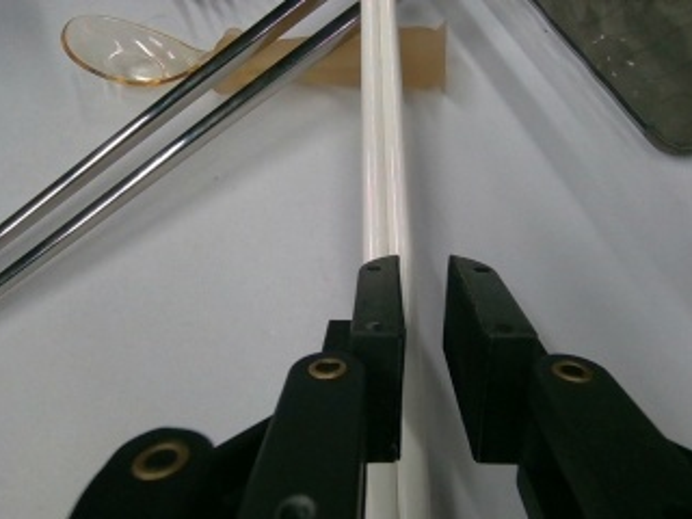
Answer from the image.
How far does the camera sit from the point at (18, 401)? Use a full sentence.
The camera sees the point at (18, 401) at a depth of 13.5 centimetres.
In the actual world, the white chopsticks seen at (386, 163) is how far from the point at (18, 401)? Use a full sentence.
In the real scene, the white chopsticks seen at (386, 163) and the point at (18, 401) are separated by 12.0 centimetres, point to point.
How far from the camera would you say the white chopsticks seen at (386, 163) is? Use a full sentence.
Measured from the camera, the white chopsticks seen at (386, 163) is 11.2 centimetres away.
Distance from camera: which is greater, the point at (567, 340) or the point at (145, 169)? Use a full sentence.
Measured from the camera, the farther of the point at (567, 340) and the point at (145, 169) is the point at (145, 169).
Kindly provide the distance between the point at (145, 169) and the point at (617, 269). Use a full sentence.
Measured in 3D, the distance from the point at (145, 169) to the point at (617, 269) is 14.2 centimetres.
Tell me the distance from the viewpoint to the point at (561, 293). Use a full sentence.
The range from the camera to the point at (561, 293) is 12.5 centimetres.
